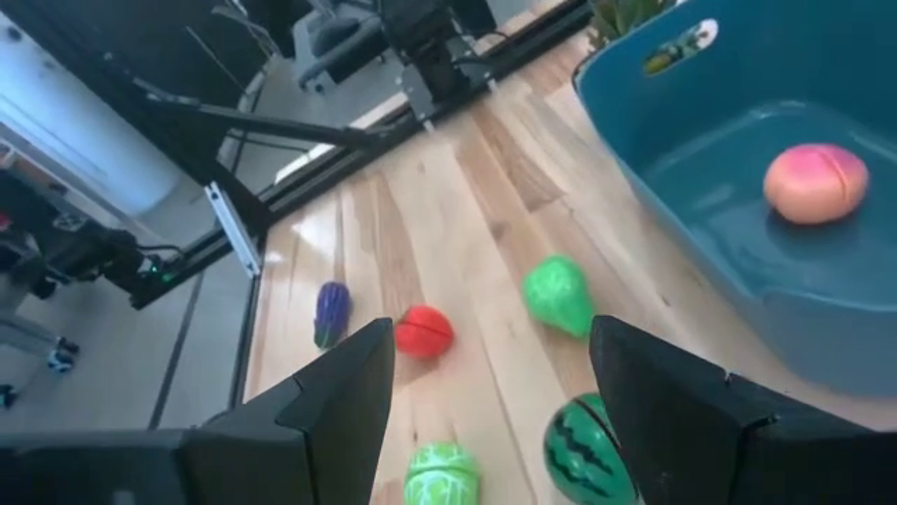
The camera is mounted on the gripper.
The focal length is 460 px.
From the camera's view, which side of the gripper is the peach on, right or left?

Right

If the peach were knocked straight sideways toward the farther of the photo's left and right edges, which edge would it head for, right or left?

Left

Which side of centre would the teal tupperware appear on in a copy of this photo wrongly mirrored left-to-right twice, right or left?

Right

